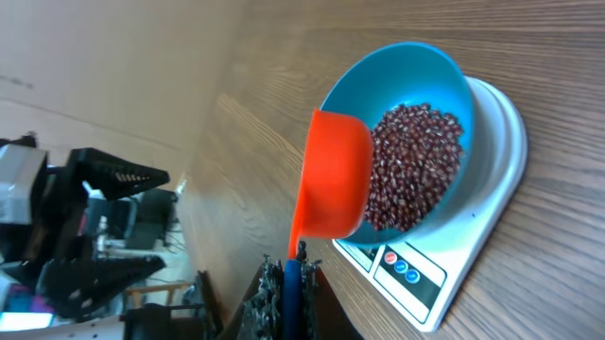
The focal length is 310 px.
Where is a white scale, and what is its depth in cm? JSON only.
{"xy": [414, 268], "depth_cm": 28.0}
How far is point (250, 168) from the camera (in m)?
0.649
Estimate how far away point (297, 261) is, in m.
0.090
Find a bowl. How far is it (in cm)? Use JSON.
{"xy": [406, 75], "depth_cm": 27.8}
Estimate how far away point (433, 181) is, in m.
0.255
